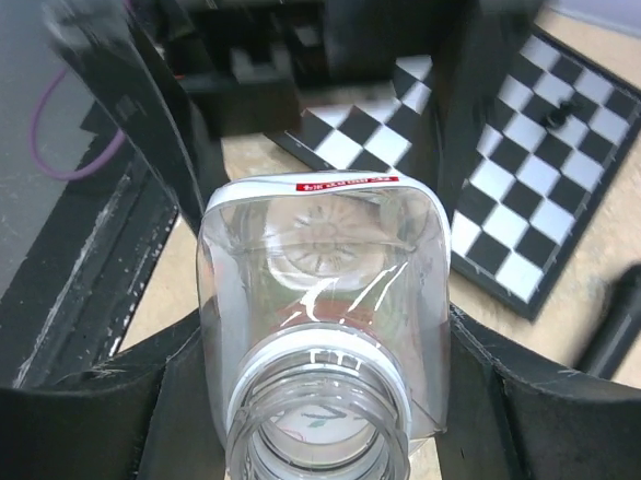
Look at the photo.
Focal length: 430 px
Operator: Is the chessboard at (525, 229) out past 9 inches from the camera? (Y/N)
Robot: Y
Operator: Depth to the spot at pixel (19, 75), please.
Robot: Its depth is about 18.2 inches.
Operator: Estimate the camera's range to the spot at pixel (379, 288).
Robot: It's 4.1 inches away.
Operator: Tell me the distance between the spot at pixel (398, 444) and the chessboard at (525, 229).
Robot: Best guess: 14.6 inches.
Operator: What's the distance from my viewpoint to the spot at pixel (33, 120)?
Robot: About 17.5 inches.
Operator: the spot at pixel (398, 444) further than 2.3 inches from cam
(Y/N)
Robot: Y
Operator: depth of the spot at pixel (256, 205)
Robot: Approximately 4.3 inches.
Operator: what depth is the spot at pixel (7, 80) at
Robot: 18.1 inches from the camera.
